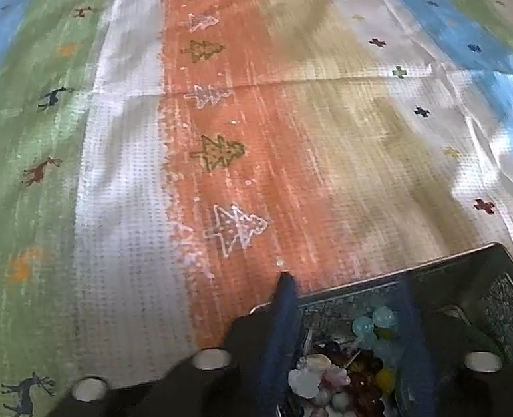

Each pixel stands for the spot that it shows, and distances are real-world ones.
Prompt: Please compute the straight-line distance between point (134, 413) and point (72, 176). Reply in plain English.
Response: It's about 24.2 centimetres.

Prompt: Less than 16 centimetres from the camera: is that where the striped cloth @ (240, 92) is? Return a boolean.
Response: false

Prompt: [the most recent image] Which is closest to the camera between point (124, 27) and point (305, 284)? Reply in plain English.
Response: Point (305, 284), by the look of it.

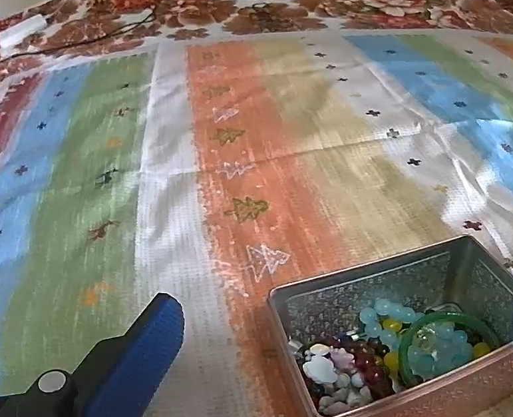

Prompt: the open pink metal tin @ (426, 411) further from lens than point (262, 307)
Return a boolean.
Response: false

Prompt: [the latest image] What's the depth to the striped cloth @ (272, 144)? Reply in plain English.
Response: About 46.4 centimetres from the camera.

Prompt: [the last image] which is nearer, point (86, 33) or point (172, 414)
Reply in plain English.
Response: Point (172, 414), by the look of it.

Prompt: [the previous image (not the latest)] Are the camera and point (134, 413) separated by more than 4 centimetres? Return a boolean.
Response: true

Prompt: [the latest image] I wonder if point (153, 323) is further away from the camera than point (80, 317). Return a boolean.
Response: false

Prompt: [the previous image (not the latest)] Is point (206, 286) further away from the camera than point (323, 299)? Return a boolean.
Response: true

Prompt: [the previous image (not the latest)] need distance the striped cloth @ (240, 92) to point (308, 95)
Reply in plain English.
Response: Just about 6.1 centimetres.

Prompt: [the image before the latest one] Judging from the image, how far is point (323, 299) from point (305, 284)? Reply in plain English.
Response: That's roughly 6.9 centimetres.

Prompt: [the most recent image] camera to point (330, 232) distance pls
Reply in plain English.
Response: Its depth is about 35.4 centimetres.

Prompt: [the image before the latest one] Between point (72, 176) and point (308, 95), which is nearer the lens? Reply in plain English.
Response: Point (72, 176), by the look of it.

